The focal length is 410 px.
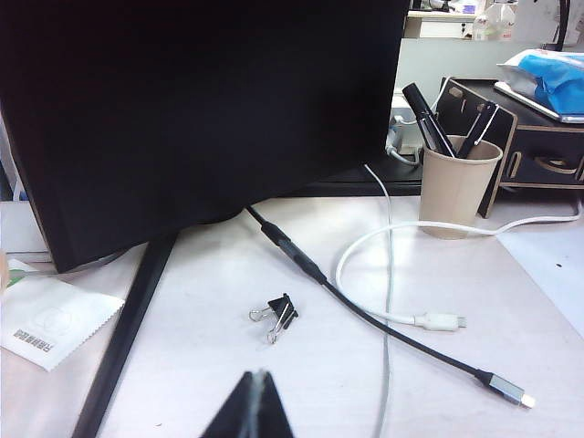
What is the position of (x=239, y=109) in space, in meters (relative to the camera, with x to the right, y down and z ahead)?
(-0.049, -0.091, 0.339)

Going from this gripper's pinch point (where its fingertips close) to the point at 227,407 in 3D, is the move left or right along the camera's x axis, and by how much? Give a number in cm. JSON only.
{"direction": "left", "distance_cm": 3.6}

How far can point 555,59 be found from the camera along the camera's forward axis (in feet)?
1.531

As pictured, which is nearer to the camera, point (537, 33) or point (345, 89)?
point (345, 89)

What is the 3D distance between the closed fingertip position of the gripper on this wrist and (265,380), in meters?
0.198

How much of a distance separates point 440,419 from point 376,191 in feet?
1.036

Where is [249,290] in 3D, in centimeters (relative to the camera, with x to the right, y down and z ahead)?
(-4.4, 6.1, 35.9)

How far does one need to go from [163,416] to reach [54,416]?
0.215 feet

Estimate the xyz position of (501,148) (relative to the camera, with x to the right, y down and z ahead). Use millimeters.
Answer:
(215, -77, 444)

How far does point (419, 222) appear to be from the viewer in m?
0.430

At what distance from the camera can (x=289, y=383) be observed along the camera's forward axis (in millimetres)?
277

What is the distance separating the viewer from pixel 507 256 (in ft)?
1.364

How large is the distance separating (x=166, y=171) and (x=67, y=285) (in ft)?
0.432

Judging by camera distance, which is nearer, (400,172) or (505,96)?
(505,96)

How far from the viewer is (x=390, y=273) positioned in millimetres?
387

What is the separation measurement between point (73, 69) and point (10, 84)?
35 millimetres

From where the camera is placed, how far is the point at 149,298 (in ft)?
1.131

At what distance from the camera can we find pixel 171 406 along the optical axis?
26.1 cm

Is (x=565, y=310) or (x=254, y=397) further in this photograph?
(x=565, y=310)

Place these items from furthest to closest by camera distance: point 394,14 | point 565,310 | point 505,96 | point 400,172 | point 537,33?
1. point 537,33
2. point 400,172
3. point 505,96
4. point 394,14
5. point 565,310

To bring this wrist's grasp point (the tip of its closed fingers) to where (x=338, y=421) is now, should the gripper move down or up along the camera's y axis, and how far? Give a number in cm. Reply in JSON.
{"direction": "down", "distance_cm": 8.5}

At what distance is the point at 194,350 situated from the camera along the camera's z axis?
0.983 ft

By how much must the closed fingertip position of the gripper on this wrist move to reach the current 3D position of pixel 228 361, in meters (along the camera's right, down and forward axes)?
(-0.041, 0.062, 0.197)

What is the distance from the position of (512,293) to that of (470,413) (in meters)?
0.143

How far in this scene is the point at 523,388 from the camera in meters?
0.280

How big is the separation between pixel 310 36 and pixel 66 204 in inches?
9.22

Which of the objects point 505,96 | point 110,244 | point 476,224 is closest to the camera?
point 110,244
